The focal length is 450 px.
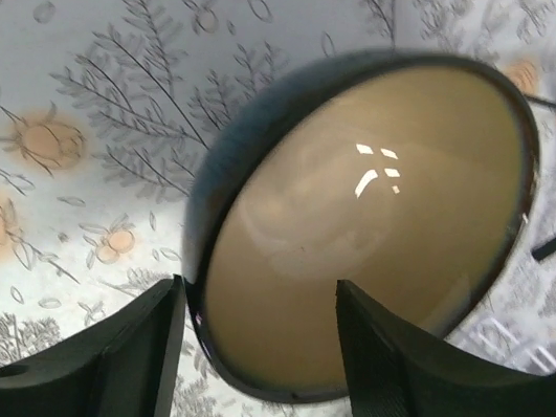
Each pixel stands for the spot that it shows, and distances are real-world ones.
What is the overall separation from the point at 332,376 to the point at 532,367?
0.332 meters

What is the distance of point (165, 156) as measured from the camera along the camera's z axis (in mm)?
164

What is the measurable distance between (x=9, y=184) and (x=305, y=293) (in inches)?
4.34

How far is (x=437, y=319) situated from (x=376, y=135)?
0.076 meters

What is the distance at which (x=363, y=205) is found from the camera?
0.174 m

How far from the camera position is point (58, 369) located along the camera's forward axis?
2.75 inches

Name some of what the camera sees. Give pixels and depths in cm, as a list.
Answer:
- dark blue bowl [374,211]: 17.5 cm

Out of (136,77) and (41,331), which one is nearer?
(136,77)

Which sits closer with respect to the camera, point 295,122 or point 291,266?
point 295,122

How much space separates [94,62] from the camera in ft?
0.459

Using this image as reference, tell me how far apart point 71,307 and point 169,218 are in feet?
0.175

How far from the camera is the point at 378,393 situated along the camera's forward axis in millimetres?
91

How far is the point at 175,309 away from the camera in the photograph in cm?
12.8

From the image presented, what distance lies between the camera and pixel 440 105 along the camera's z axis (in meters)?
0.135

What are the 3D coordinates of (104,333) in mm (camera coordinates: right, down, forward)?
(-36, 26, 91)

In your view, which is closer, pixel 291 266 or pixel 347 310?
pixel 347 310

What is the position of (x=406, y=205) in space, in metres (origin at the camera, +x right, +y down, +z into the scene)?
(0.048, -0.001, 0.171)

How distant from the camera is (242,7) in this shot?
152 mm
